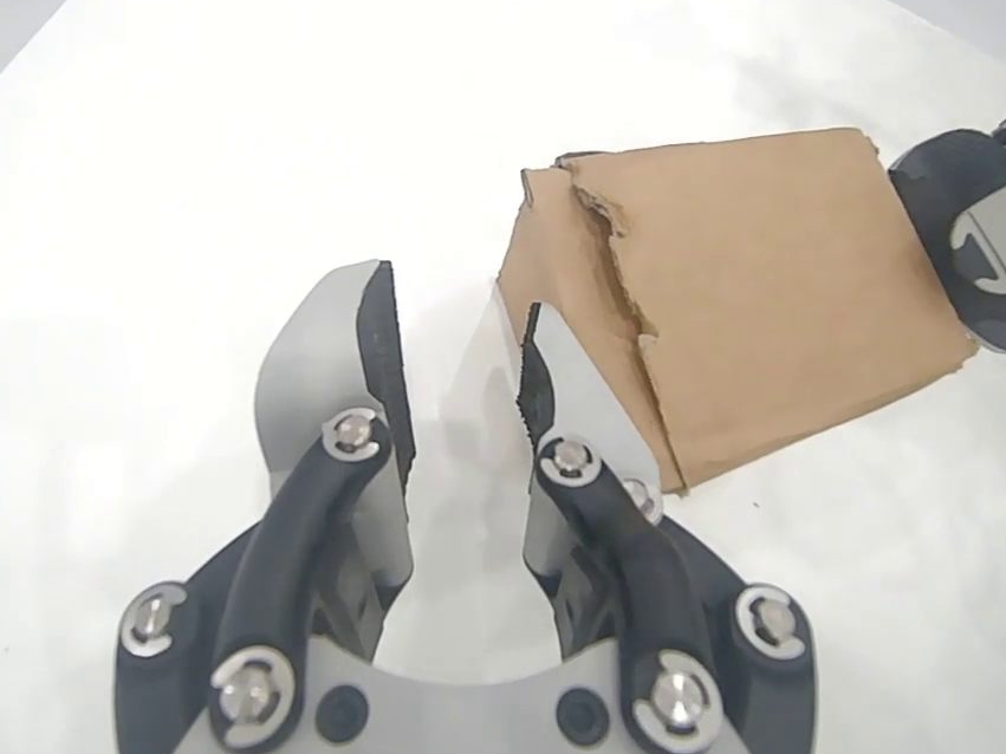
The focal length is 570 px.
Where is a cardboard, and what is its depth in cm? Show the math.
Pixel: (755, 292)
Edges: (664, 147), (789, 442)
Span in pixels = sqrt((789 - 664)**2 + (442 - 147)**2) = 320 px
Physical span ~ 7.4 cm
Depth = focal length * physical span / span in pixels = 570 * 7.4 / 320 = 13.2 cm
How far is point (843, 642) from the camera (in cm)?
18.9
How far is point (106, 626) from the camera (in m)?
0.155
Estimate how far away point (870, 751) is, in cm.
17.8
